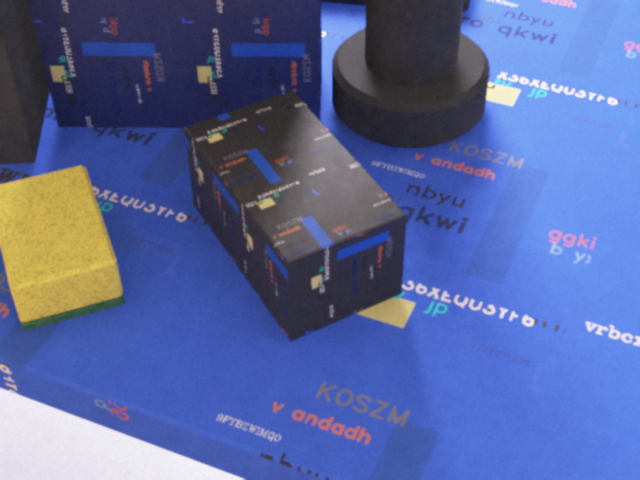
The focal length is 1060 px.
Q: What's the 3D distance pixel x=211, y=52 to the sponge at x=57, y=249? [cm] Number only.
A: 16.5
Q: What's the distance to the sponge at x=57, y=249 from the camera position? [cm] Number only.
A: 56.0
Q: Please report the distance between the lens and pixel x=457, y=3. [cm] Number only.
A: 63.2
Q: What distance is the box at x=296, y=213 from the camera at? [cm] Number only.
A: 54.0
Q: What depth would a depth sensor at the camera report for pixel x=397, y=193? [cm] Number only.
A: 64.1
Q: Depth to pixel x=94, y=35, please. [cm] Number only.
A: 64.0
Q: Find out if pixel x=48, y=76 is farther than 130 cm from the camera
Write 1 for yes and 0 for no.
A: 0
